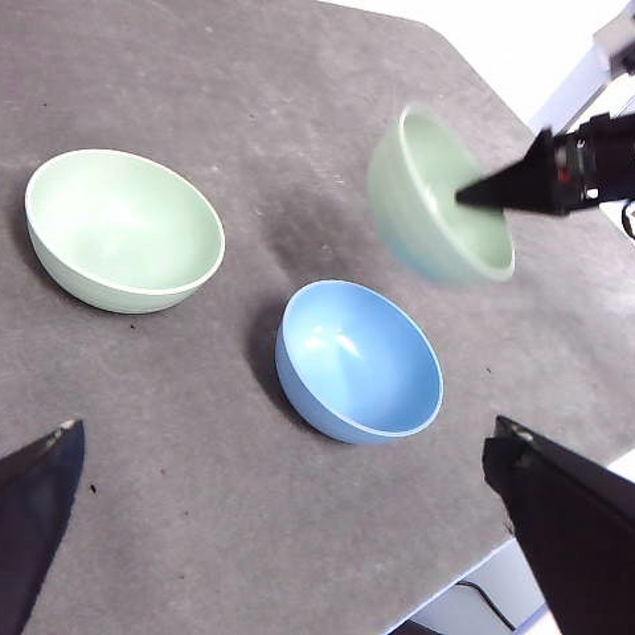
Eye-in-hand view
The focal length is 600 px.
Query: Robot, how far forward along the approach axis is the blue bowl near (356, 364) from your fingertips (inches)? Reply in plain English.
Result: About 13.5 in along the axis.
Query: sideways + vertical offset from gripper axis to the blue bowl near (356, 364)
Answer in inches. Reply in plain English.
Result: The gripper should go 2.2 in right and 5.5 in down.
